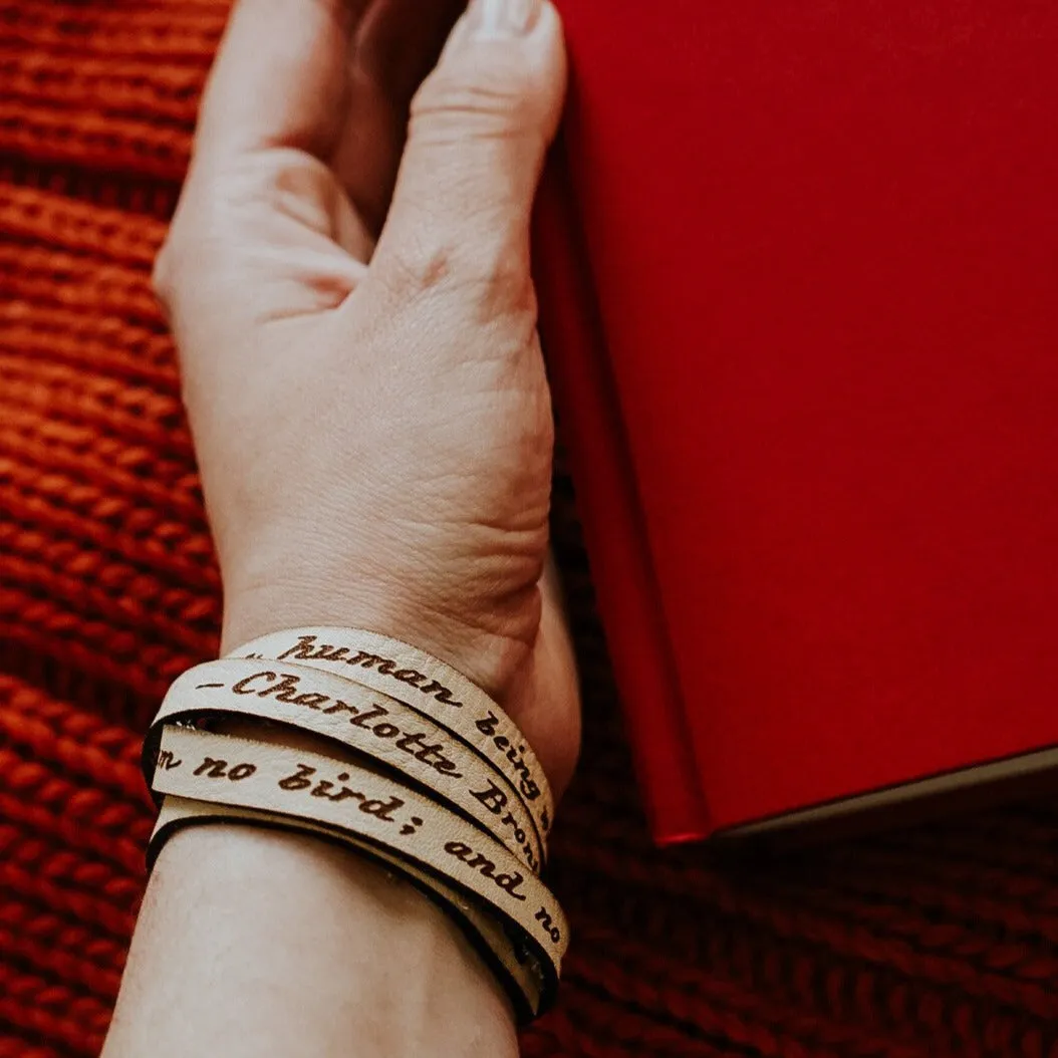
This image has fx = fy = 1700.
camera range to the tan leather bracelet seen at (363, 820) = 27 cm
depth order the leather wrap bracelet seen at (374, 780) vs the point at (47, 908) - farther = the point at (47, 908)
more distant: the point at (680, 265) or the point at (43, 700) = the point at (43, 700)
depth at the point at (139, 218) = 39 cm
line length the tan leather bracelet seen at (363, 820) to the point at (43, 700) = 14 cm
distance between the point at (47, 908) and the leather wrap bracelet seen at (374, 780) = 13 cm
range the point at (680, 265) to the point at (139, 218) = 16 cm
